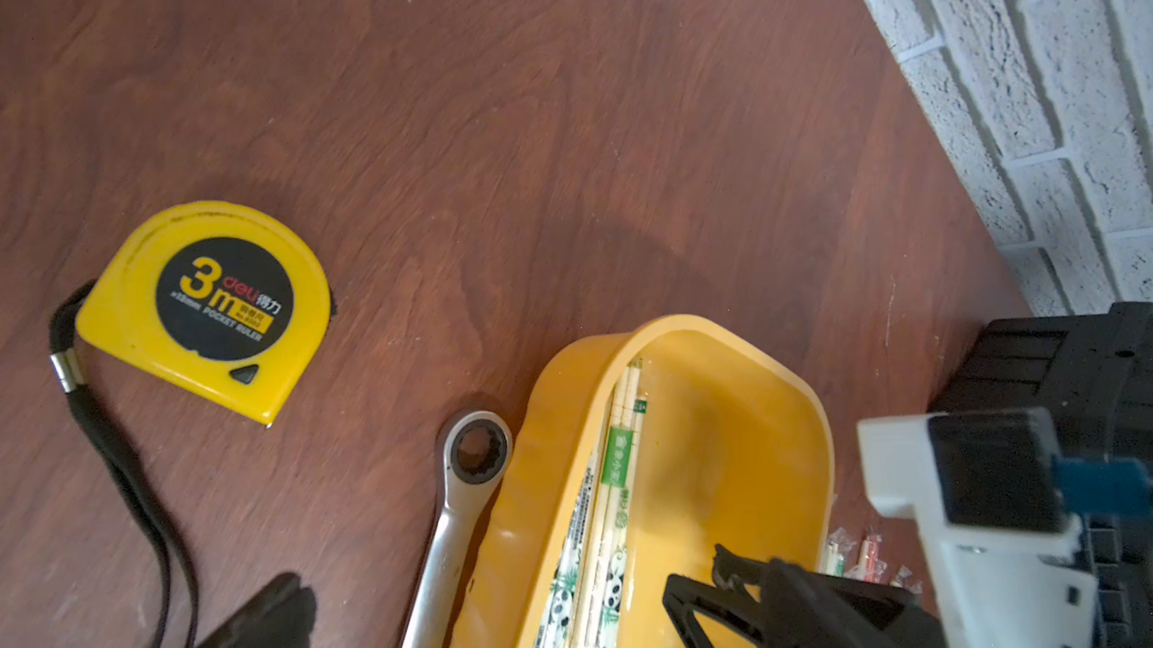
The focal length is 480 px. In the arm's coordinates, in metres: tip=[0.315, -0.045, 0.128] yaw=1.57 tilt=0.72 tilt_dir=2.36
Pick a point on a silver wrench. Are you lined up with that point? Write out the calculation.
Silver wrench: at (475, 437)
Going straight down, the gripper lands at: (396, 444)
Gap right in the image ≈ 0.034 m
Gap up in the image ≈ -0.001 m
Image right, in the arm's axes = (cos(yaw), sin(yaw)) = (cos(1.57), sin(1.57)) = (0.001, 1.000)
Image up, in the arm's axes = (-sin(yaw), cos(yaw)) = (-1.000, 0.001)
Move = gap right · image right + gap up · image up = 0.034 · (0.001, 1.000) + (-0.001) · (-1.000, 0.001) = (0.001, 0.034) m
Target = tip + move = (0.315, -0.045) + (0.001, 0.034) = (0.316, -0.011) m
Length of the move = √(0.001² + 0.034²) = 0.034 m
Lined up (within 0.02 m)? 0.034 ≥ 0.02, so no
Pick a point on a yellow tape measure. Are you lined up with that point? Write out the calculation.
Yellow tape measure: at (210, 298)
Going straight down, the gripper lands at: (396, 444)
Gap right in the image ≈ -0.061 m
Gap up in the image ≈ 0.054 m
Image right, in the arm's axes = (cos(yaw), sin(yaw)) = (cos(1.57), sin(1.57)) = (0.001, 1.000)
Image up, in the arm's axes = (-sin(yaw), cos(yaw)) = (-1.000, 0.001)
Move = gap right · image right + gap up · image up = -0.061 · (0.001, 1.000) + 0.054 · (-1.000, 0.001) = (-0.054, -0.061) m
Target = tip + move = (0.315, -0.045) + (-0.054, -0.061) = (0.261, -0.106) m
Length of the move = √((-0.054)² + (-0.061)²) = 0.081 m
Lined up (within 0.02 m)? 0.081 ≥ 0.02, so no
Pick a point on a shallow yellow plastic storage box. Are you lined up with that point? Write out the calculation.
Shallow yellow plastic storage box: at (734, 461)
Going straight down, the gripper lands at: (396, 444)
Gap right in the image ≈ 0.191 m
Gap up in the image ≈ -0.031 m
Image right, in the arm's axes = (cos(yaw), sin(yaw)) = (cos(1.57), sin(1.57)) = (0.001, 1.000)
Image up, in the arm's axes = (-sin(yaw), cos(yaw)) = (-1.000, 0.001)
Move = gap right · image right + gap up · image up = 0.191 · (0.001, 1.000) + (-0.031) · (-1.000, 0.001) = (0.031, 0.191) m
Target = tip + move = (0.315, -0.045) + (0.031, 0.191) = (0.346, 0.146) m
Length of the move = √(0.031² + 0.191²) = 0.193 m
Lined up (within 0.02 m)? 0.193 ≥ 0.02, so no
